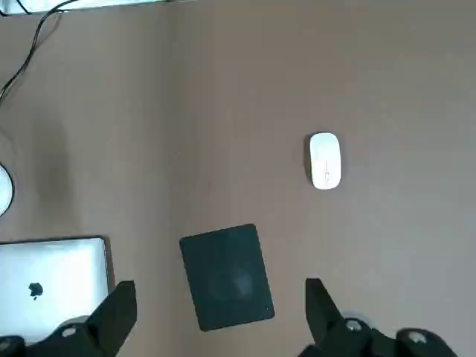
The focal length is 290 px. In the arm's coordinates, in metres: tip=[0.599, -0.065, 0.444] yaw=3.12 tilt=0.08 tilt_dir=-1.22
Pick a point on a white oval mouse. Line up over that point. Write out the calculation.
White oval mouse: at (326, 166)
Where the gripper would land: (242, 197)
Error right in the picture ≈ 0.164 m
Error up in the picture ≈ 0.063 m
Picture right, in the arm's axes = (cos(yaw), sin(yaw)) = (cos(3.12), sin(3.12)) = (-1.000, 0.022)
Picture up, in the arm's axes = (-sin(yaw), cos(yaw)) = (-0.022, -1.000)
Move = error right · picture right + error up · picture up = 0.164 · (-1.000, 0.022) + 0.063 · (-0.022, -1.000) = (-0.165, -0.059) m
Goal = tip + move = (0.599, -0.065) + (-0.165, -0.059) = (0.434, -0.124) m
Distance to move = √((-0.165)² + (-0.059)²) = 0.175 m
Lined up before moving (within 0.02 m)? 0.175 ≥ 0.02, so no
